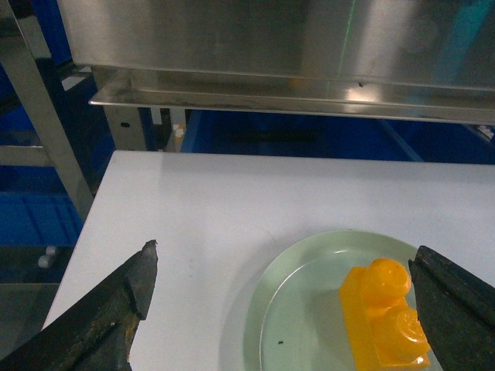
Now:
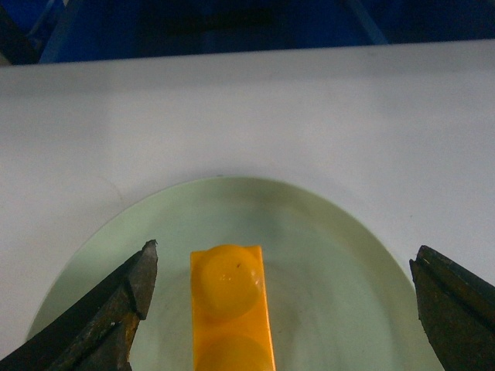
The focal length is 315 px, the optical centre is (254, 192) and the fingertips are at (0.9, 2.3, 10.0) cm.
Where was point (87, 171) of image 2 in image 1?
[248, 223]
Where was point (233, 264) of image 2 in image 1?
[394, 266]
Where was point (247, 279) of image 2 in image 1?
[404, 274]
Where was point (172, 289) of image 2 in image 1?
[321, 302]
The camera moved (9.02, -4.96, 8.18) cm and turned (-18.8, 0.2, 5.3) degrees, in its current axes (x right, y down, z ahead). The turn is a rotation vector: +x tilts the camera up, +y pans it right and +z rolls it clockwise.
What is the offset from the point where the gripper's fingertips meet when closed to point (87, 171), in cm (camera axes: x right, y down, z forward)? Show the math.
Match in image 1: (248, 223)
Lens distortion: small
With the camera's turn undone = (248, 223) rotated by (18.8, -0.2, -5.3) degrees = (245, 119)
Shift in x = 245 − 87 = 158 px
Pixels from centre = 245 − 254 = -9 px
Depth = (focal length × move right − pixels from centre × move ahead) / shift = (315 × 9.02 − (-9) × 8.18) / 158 = (2841.3 − (-73.62)) / 158 = 2914.92 / 158 = 18.4 cm
Right of the camera = (x − centre x) × depth / focal length = (87 − 254) × 18.4 / 315 = -9.8 cm
Down from the camera = (y − centre y) × depth / focal length = (171 − 192) × 18.4 / 315 = -1.2 cm
Offset = (right, down, depth) − fingertips = (-9.8, -1.2, 18.4) − (0.9, 2.3, 10.0) = (-10.7, -3.5, 8.4) cm
Is that point where the fingertips would close? no
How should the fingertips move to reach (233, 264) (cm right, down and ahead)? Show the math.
Match in image 1: (394, 266)
Lens distortion: small
With the camera's turn undone = (394, 266) rotated by (18.8, -0.2, -5.3) degrees = (392, 148)
Shift in x = 392 − 233 = 159 px
Pixels from centre = 392 − 254 = 138 px
Depth = (focal length × move right − pixels from centre × move ahead) / shift = (315 × 9.02 − 138 × 8.18) / 159 = (2841.3 − 1128.84) / 159 = 1712.46 / 159 = 10.8 cm
Right of the camera = (x − centre x) × depth / focal length = (233 − 254) × 10.8 / 315 = -0.7 cm
Down from the camera = (y − centre y) × depth / focal length = (264 − 192) × 10.8 / 315 = 2.5 cm
Offset = (right, down, depth) − fingertips = (-0.7, 2.5, 10.8) − (0.9, 2.3, 10.0) = (-1.6, 0.2, 0.8) cm
Is that point where the fingertips would close? maybe
